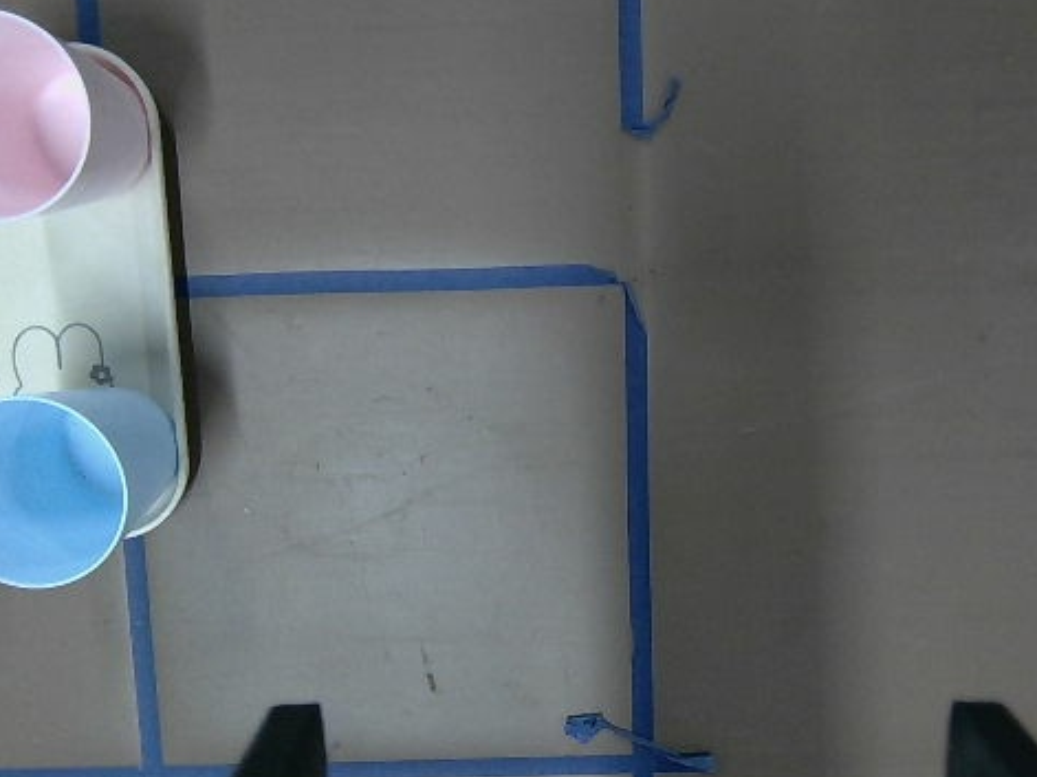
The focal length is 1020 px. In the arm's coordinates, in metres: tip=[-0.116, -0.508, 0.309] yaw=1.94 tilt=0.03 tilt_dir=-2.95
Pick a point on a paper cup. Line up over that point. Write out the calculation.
Paper cup: pixel (40, 478)
Where the gripper would land: (596, 419)
Offset right in the picture ≈ -0.245 m
Offset up in the picture ≈ -0.017 m
Picture right, in the arm's axes = (cos(yaw), sin(yaw)) = (cos(1.94), sin(1.94)) = (-0.361, 0.933)
Picture up, in the arm's axes = (-sin(yaw), cos(yaw)) = (-0.933, -0.361)
Move = offset right * picture right + offset up * picture up = -0.245 * (-0.361, 0.933) + (-0.017) * (-0.933, -0.361) = (0.104, -0.222) m
Goal = tip + move = (-0.116, -0.508) + (0.104, -0.222) = (-0.012, -0.730) m
Length of the move = sqrt(0.104^2 + (-0.222)^2) = 0.245 m
Lined up to begin with (within 0.02 m)? 0.245 >= 0.02, so no
